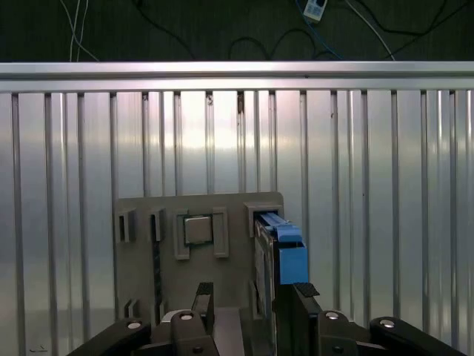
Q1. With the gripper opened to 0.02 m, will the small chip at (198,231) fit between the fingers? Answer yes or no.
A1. No

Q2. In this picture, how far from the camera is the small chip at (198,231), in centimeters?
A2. 35.3 cm

